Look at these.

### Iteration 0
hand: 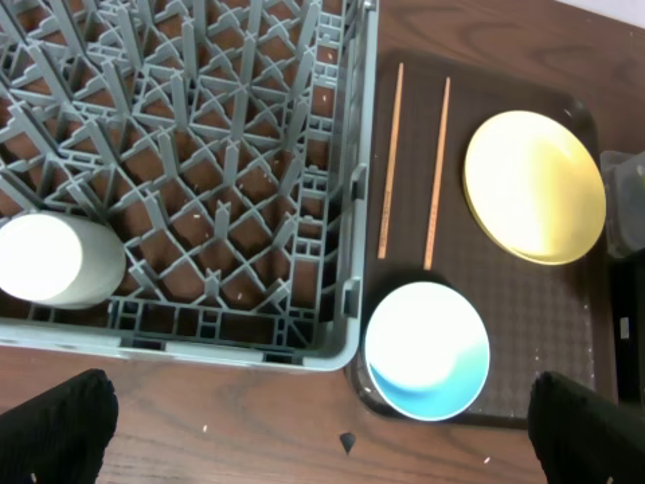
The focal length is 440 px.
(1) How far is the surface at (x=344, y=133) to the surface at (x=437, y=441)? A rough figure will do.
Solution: The vector from the surface at (x=344, y=133) to the surface at (x=437, y=441) has a length of 31 cm.
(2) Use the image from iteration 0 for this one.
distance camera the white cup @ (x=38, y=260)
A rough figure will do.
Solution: The distance from the camera to the white cup @ (x=38, y=260) is 28 cm.
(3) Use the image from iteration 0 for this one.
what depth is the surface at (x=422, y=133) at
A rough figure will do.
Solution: Relative to the camera, the surface at (x=422, y=133) sits at a depth of 50 cm.

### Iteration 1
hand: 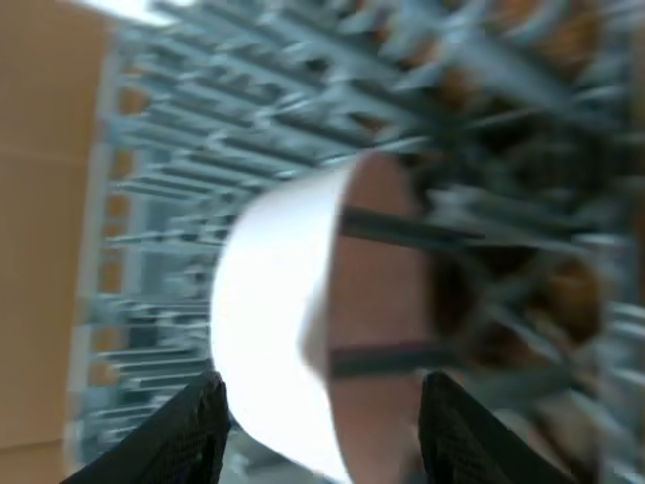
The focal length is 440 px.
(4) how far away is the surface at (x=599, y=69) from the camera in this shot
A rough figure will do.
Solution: Along the camera's viewing axis, the surface at (x=599, y=69) is 16 cm out.

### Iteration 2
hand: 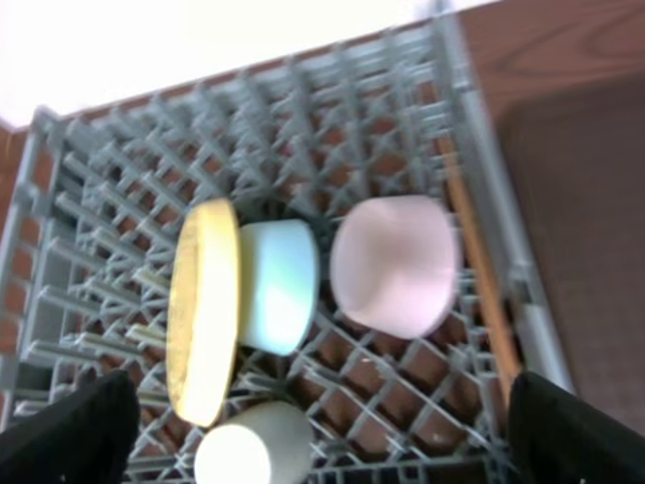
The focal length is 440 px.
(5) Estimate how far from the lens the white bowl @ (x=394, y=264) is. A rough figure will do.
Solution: The z-distance from the camera to the white bowl @ (x=394, y=264) is 31 cm.
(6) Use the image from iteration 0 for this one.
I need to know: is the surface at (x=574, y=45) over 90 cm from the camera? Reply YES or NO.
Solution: NO
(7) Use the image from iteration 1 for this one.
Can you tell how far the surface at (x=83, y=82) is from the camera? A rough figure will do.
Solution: The surface at (x=83, y=82) appears at a camera distance of 59 cm.
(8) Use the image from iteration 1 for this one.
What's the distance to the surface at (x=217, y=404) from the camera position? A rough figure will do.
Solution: The range from the camera to the surface at (x=217, y=404) is 9 cm.
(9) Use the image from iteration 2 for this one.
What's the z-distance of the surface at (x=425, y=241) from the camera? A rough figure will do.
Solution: In camera coordinates, the surface at (x=425, y=241) has a depth of 32 cm.
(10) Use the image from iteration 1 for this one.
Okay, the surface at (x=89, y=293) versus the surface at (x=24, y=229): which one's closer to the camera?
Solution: Between the surface at (x=89, y=293) and the surface at (x=24, y=229), the lens is nearest to the surface at (x=89, y=293).
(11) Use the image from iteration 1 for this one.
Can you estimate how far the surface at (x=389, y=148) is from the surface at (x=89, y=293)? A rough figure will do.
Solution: distance from the surface at (x=89, y=293) to the surface at (x=389, y=148) is roughly 35 cm
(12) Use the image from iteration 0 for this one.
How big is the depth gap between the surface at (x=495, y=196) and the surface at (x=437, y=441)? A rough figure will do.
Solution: The surface at (x=495, y=196) sits deeper in the scene than the surface at (x=437, y=441), by 8 cm.
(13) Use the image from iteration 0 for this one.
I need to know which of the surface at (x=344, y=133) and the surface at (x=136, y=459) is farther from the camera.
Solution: Of the surface at (x=344, y=133) and the surface at (x=136, y=459), the one sitting further away is the surface at (x=344, y=133).
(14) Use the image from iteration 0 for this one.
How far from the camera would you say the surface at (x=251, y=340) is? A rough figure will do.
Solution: Relative to the camera, the surface at (x=251, y=340) sits at a depth of 39 cm.
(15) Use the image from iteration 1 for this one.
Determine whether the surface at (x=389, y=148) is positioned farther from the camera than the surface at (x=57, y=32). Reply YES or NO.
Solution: NO
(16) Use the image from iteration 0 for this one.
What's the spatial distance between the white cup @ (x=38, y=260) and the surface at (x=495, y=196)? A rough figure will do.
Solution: The surface at (x=495, y=196) lies at a distance from the white cup @ (x=38, y=260) of about 44 cm.
